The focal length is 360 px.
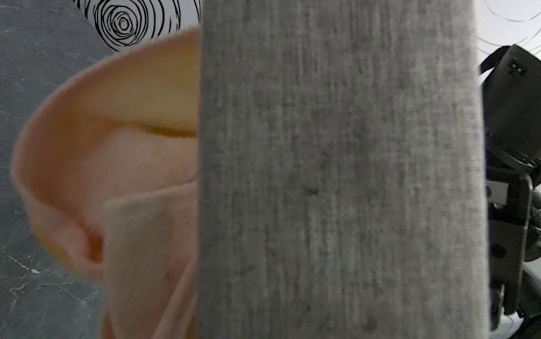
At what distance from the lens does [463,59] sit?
6.5 centimetres

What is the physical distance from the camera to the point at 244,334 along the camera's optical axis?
74 mm

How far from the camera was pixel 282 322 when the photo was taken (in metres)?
0.07

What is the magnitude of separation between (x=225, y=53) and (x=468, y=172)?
0.174ft

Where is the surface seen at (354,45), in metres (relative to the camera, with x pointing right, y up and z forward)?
(0.016, 0.022, 0.066)

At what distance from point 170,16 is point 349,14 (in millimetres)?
701

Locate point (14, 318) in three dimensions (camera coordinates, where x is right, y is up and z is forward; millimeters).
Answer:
(-185, -102, 331)

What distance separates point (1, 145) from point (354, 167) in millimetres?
433

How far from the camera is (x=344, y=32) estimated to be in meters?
0.07

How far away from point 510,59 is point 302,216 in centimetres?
20.0

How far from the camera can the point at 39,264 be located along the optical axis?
0.37 meters

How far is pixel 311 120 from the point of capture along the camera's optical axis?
0.224ft

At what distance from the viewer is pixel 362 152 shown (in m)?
0.07

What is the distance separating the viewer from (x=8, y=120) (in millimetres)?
431

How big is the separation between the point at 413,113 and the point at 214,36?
4.2 centimetres

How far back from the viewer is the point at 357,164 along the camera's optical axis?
0.221 ft

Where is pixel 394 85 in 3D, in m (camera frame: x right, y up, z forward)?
(0.024, 0.015, 0.065)
